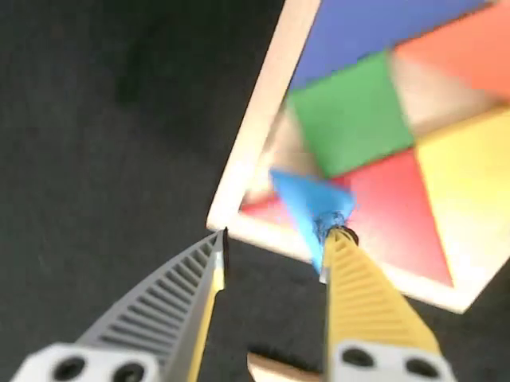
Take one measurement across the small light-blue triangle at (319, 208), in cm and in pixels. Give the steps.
Physical span ≈ 2.5 cm
Edge pixels: (293, 222), (351, 192)
Span in pixels = √((351 - 293)² + (222 - 192)²) = 65 px
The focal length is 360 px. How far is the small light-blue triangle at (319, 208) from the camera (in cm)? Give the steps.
Depth = focal length · physical span / span in pixels = 360 · 2.5 / 65 = 13.8 cm
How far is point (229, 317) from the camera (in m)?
0.167
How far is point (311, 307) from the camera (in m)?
0.164
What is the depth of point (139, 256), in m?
0.156
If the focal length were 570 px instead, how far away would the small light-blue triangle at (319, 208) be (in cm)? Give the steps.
Depth = focal length · physical span / span in pixels = 570 · 2.5 / 65 = 21.9 cm
